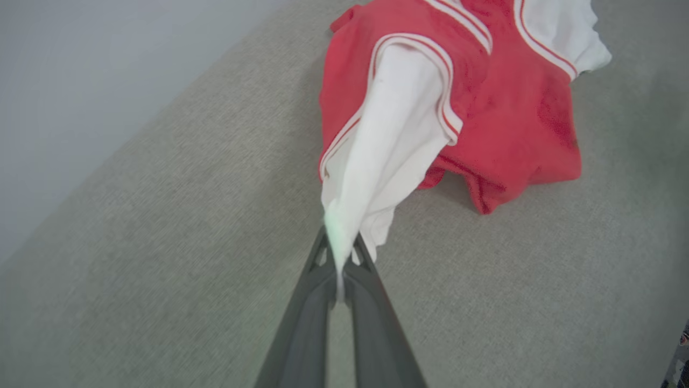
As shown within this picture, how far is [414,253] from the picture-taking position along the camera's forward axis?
19.7 centimetres

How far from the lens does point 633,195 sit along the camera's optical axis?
0.231m

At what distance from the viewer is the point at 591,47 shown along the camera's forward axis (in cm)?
23.7

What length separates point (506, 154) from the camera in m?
0.184

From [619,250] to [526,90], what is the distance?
6.25 inches

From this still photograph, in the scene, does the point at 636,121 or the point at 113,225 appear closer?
the point at 113,225

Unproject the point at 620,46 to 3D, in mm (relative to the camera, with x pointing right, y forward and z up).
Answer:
(334, 294, 169)

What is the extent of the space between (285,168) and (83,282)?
0.575ft

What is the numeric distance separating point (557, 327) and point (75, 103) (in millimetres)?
480

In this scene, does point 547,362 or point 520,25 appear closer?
point 547,362

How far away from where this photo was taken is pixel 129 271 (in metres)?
0.191

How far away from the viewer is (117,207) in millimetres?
211

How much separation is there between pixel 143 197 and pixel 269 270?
0.410 ft

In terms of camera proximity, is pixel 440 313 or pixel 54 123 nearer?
pixel 440 313

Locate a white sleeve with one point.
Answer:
[393,134]

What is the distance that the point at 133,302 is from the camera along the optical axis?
184mm

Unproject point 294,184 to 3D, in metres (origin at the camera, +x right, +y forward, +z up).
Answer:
(-0.039, 0.213, 0.001)

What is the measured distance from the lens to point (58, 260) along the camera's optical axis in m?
0.198
